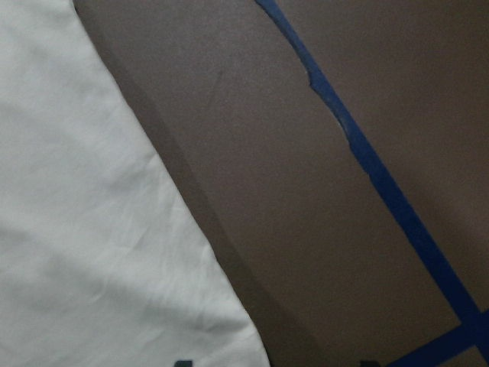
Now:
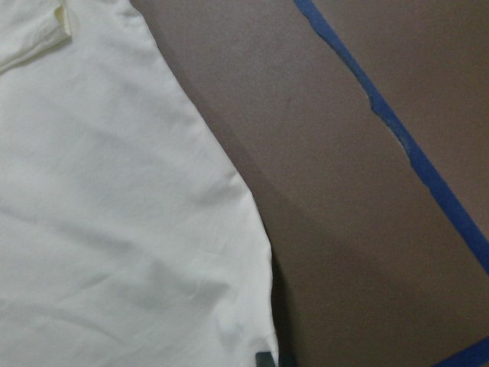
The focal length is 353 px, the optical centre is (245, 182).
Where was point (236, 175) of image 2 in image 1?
[155, 157]
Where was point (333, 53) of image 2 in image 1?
[271, 23]
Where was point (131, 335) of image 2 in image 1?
[22, 343]
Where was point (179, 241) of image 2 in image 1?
[85, 232]
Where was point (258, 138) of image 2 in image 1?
[184, 114]
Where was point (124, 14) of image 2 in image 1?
out of view
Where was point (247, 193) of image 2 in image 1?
[166, 177]
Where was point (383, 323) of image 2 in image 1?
[314, 327]
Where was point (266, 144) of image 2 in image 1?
[192, 122]
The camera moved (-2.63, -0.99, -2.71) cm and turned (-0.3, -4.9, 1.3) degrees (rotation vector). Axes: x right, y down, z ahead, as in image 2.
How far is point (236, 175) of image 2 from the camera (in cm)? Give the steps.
Match in image 1: (155, 157)
Lens distortion: small
Without the rotation = (155, 157) rotated by (0.3, 4.9, -1.3) degrees = (186, 157)
Parallax in x = 186 - 236 = -50 px
Pixels from centre = 186 - 245 = -59 px
Depth = (focal length * move right - pixels from centre * move ahead) / parallax = (353 * (-2.63) - (-59) * (-2.71)) / (-50) = (-928.39 - 159.89) / (-50) = -1088.28 / (-50) = 21.8 cm
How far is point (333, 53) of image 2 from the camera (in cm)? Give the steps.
Match in image 1: (271, 23)
Lens distortion: small
Without the rotation = (271, 23) rotated by (0.3, 4.9, -1.3) degrees = (298, 18)
Parallax in x = 298 - 333 = -35 px
Pixels from centre = 298 - 245 = 53 px
Depth = (focal length * move right - pixels from centre * move ahead) / parallax = (353 * (-2.63) - 53 * (-2.71)) / (-35) = (-928.39 - (-143.63)) / (-35) = -784.76 / (-35) = 22.4 cm
